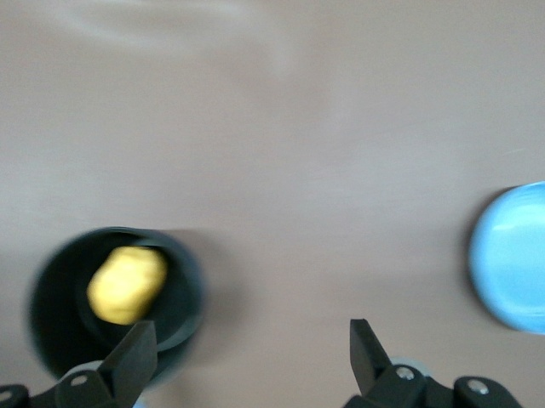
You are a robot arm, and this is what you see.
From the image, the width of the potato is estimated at 2.7 inches.
